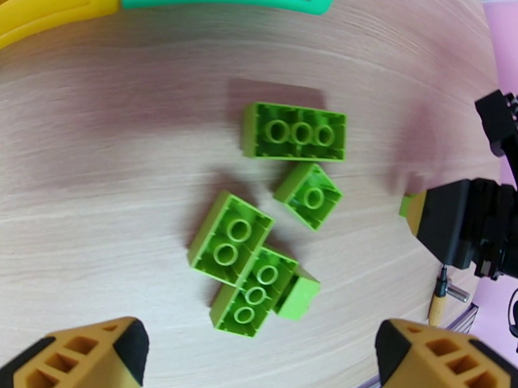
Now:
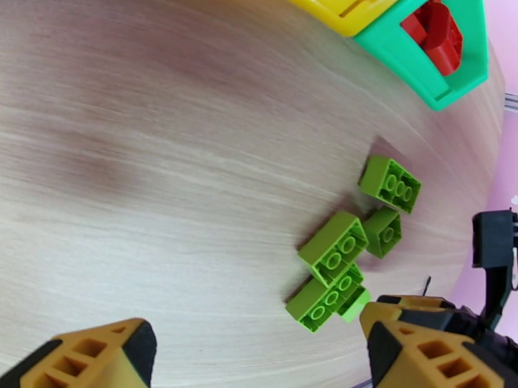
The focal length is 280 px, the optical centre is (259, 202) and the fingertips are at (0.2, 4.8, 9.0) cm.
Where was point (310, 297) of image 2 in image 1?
[224, 299]
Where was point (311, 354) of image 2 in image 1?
[294, 352]
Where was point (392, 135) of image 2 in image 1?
[278, 70]
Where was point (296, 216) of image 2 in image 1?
[167, 214]
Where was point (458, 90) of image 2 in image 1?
out of view
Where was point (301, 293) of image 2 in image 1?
[220, 294]
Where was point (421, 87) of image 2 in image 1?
out of view
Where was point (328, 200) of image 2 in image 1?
[201, 183]
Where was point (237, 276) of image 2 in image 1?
[135, 290]
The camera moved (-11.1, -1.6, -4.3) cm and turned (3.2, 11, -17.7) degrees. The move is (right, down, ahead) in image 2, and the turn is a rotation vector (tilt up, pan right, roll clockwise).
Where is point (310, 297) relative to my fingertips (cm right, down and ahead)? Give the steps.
Same point in image 1: (224, 299)
Lens distortion: small
Without the rotation = (224, 299) rotated by (-3.2, -11, 17.7) degrees = (134, 297)
Disparity in x = 134 - 310 = -176 px
Pixels from centre = 134 - 259 = -125 px
Depth = (focal length × move right - pixels from centre × move ahead) / disparity = (280 × (-11.1) - (-125) × (-4.3)) / (-176) = (-3108 - 537.5) / (-176) = -3645.5 / (-176) = 20.7 cm
Right of the camera ≈ 4.0 cm
Down from the camera ≈ 7.5 cm
Offset = (right, down, depth) - fingertips = (4.0, 7.5, 20.7) - (0.2, 4.8, 9.0) = (3.8, 2.7, 11.7) cm
Between the fingers? no
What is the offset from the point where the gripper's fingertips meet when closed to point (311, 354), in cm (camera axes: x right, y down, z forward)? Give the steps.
Same point in image 1: (294, 352)
Lens distortion: too large to triangulate
Depth ≈ 25.9 cm
Right of the camera ≈ 5.5 cm
Down from the camera ≈ 16.2 cm
Offset = (right, down, depth) - fingertips = (5.5, 16.2, 25.9) - (0.2, 4.8, 9.0) = (5.3, 11.4, 16.9) cm
Between the fingers? no
